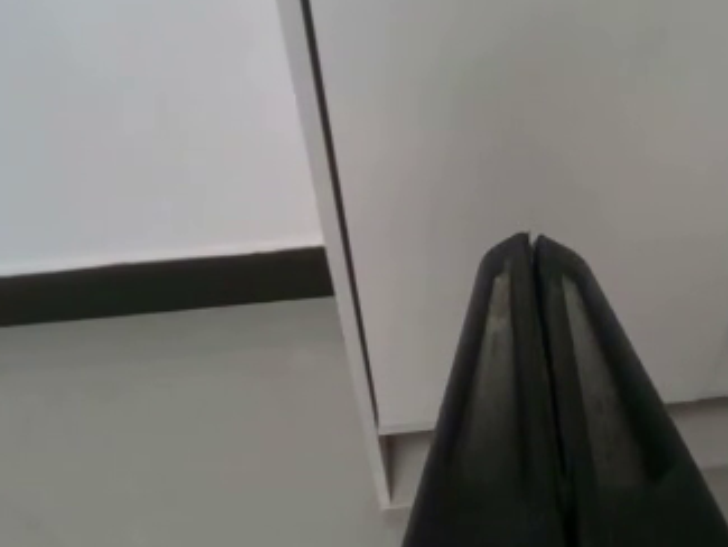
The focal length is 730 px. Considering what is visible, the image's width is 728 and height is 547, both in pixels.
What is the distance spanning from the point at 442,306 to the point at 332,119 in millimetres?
121

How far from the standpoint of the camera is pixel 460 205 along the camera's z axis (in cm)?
31.5

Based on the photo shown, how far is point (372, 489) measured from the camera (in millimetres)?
558

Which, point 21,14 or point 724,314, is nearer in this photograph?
point 724,314

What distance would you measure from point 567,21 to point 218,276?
0.45m

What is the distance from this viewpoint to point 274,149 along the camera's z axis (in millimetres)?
570

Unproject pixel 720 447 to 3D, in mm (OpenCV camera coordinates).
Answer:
(281, 138, 538)

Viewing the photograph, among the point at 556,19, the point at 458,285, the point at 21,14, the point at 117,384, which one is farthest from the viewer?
the point at 117,384

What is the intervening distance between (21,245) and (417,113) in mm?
462

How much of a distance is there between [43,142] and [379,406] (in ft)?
1.07

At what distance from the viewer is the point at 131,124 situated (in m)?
0.56

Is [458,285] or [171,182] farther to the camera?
[171,182]

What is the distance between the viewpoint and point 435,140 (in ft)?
0.95

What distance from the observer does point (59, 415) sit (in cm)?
63.0

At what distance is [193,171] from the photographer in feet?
1.92

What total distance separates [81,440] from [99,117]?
25.4 cm

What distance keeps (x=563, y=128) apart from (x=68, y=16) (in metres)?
0.36

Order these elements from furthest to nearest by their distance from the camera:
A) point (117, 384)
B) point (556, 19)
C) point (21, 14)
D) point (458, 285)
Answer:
point (117, 384) → point (21, 14) → point (458, 285) → point (556, 19)

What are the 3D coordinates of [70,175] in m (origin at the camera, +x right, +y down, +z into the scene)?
(-0.219, -0.073, 0.588)

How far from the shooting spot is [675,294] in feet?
1.19

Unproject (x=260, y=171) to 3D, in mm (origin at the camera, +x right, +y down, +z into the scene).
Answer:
(-78, -79, 585)

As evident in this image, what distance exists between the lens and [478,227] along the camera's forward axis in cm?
32.5

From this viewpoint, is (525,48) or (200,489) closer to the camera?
(525,48)
